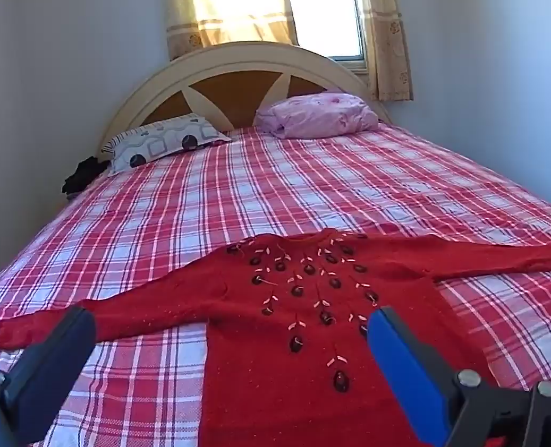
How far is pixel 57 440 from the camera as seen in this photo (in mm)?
258

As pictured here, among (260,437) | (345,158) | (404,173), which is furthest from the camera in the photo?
(345,158)

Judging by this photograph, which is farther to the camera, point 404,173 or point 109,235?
point 404,173

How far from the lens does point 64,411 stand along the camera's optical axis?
30.0 centimetres

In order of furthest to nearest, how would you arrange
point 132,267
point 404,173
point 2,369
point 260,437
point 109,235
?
point 404,173 → point 109,235 → point 132,267 → point 2,369 → point 260,437

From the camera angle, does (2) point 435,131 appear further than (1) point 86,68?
Yes

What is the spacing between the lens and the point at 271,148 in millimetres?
1398

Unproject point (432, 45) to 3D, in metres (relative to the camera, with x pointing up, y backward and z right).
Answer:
(1.254, -1.895, 1.186)

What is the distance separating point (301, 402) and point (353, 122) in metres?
1.465

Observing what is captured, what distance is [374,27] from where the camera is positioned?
1.704 m

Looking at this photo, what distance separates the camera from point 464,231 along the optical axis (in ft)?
2.080

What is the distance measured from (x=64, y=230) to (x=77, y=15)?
5.383ft

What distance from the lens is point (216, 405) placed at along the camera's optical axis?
32.9 cm

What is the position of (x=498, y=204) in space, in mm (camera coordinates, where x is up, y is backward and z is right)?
(47, -735, 616)

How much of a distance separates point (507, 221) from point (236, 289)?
25.88 inches

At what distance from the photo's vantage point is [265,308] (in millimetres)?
474

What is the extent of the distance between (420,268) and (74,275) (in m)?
0.679

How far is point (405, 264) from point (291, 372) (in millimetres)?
276

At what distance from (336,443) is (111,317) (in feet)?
1.280

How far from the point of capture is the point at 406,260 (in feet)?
1.778

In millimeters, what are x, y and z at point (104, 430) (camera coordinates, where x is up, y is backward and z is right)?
(-249, -287, -190)

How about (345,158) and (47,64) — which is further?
(47,64)

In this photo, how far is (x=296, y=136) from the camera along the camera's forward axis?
4.907 feet
